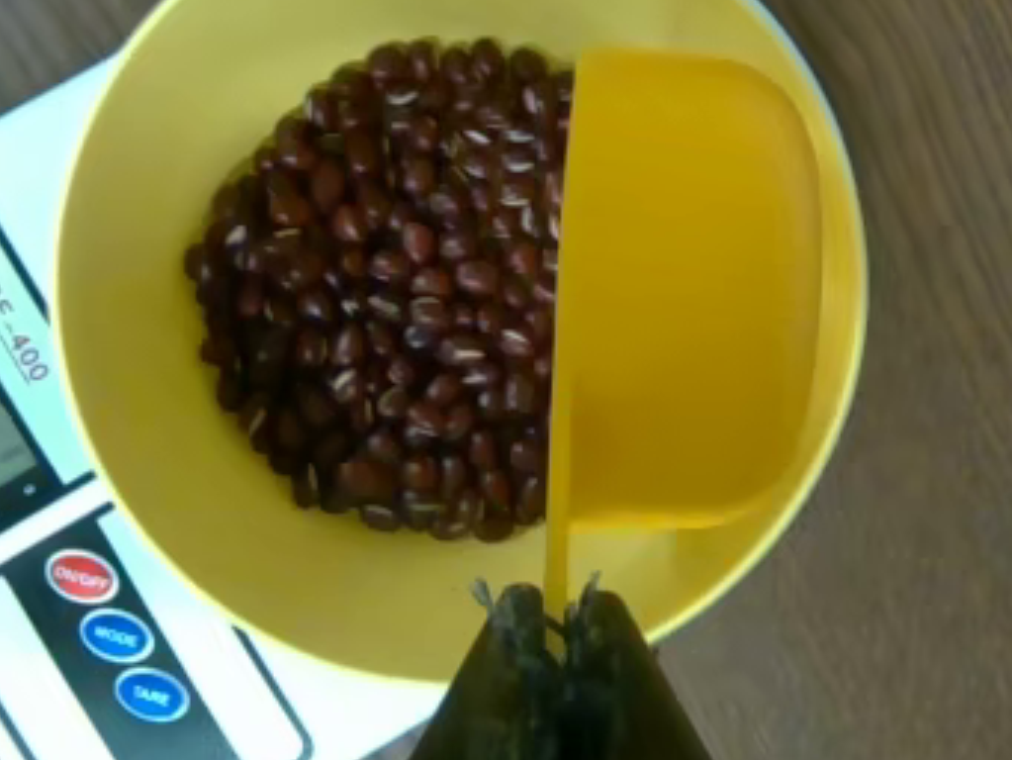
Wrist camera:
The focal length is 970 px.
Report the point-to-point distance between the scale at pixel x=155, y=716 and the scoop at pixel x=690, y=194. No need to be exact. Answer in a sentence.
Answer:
The scoop at pixel x=690, y=194 lies at a distance from the scale at pixel x=155, y=716 of about 17 centimetres.
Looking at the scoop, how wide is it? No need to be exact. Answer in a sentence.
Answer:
The physical width of the scoop comes out to 3 centimetres.
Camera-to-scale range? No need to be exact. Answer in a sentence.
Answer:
Relative to the camera, the scale sits at a depth of 20 centimetres.
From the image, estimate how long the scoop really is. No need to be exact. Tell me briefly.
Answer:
Along its longest axis, the scoop measures 5 centimetres.
